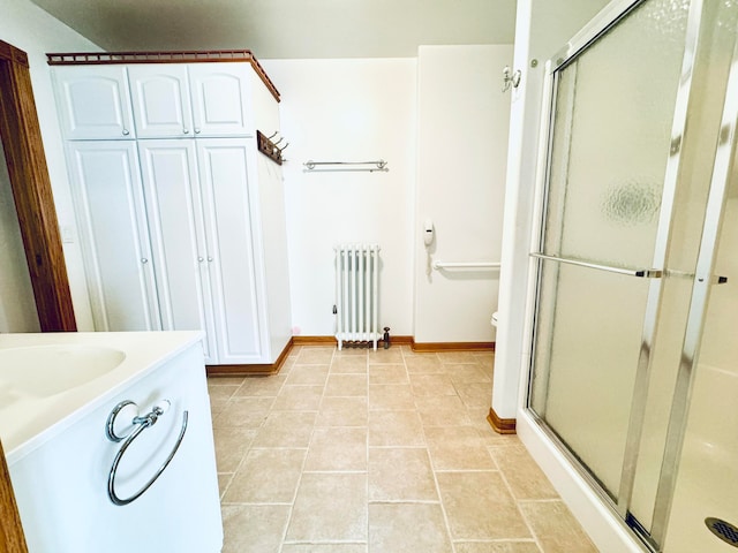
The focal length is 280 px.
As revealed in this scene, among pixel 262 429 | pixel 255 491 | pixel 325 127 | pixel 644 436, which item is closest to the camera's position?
pixel 644 436

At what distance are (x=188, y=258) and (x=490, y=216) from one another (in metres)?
2.39

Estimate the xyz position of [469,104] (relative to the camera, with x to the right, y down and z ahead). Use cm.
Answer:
(81, -139, 228)

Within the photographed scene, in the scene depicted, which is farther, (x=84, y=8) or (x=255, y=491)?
(x=84, y=8)

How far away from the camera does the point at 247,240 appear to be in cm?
199

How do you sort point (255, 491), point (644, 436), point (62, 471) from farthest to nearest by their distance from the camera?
1. point (255, 491)
2. point (644, 436)
3. point (62, 471)

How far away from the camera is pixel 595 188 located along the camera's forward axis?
115cm

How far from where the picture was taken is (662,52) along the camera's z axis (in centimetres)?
89

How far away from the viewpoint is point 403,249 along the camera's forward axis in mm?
2596

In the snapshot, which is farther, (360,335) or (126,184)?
(360,335)

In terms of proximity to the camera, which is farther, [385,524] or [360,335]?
[360,335]

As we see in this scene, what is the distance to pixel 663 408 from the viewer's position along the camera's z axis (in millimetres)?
937

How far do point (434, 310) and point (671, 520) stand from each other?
172 centimetres

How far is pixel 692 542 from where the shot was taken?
926mm

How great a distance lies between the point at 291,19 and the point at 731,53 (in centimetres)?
217

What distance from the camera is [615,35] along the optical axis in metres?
1.03

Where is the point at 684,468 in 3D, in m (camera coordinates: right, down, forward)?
(1.17, 0.71, 1.05)

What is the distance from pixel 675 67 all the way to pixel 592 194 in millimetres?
428

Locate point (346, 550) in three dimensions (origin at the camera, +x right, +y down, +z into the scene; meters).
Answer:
(-0.08, 0.97, 1.00)

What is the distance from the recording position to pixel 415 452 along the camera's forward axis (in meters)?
1.44

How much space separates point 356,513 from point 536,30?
219 centimetres

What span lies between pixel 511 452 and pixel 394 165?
2204mm

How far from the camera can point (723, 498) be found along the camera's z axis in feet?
3.29
